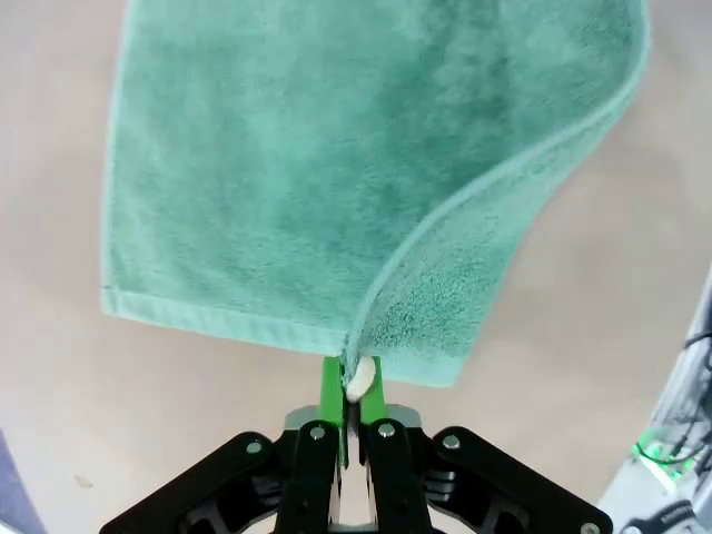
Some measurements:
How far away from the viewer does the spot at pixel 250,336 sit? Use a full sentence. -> The image puts the spot at pixel 250,336 at a depth of 233 mm.
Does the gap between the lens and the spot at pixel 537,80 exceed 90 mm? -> yes
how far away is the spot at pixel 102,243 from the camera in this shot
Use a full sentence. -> The spot at pixel 102,243 lies at roughly 212 mm from the camera.
